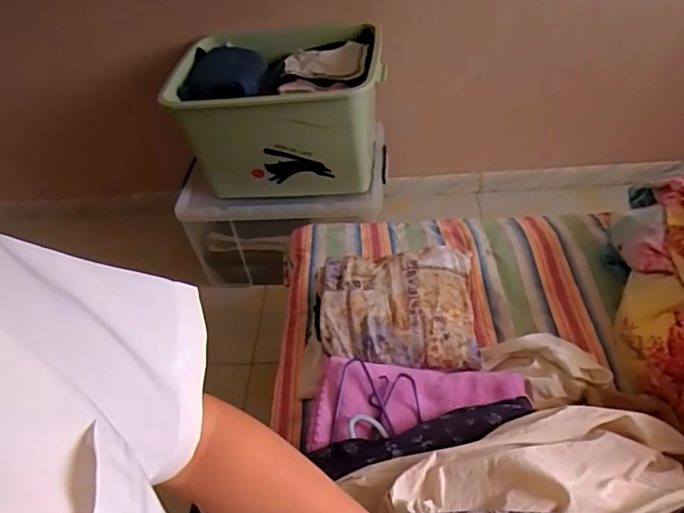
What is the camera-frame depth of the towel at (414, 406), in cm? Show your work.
Edge pixels: (310, 418), (524, 379)
Actual size parallel to the image plane ≈ 35.1 cm
Apparent size = √((524 − 310)² + (418 − 379)²) = 218 px
Focal length ≈ 520 px
Depth = focal length × actual size ÷ apparent size = 520 × 35.1 ÷ 218 = 83.7 cm
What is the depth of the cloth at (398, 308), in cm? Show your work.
Edge pixels: (316, 310), (473, 310)
Actual size parallel to the image plane ≈ 28.7 cm
Apparent size = 473 − 316 = 157 px
Depth = focal length × actual size ÷ apparent size = 520 × 28.7 ÷ 157 = 95.1 cm
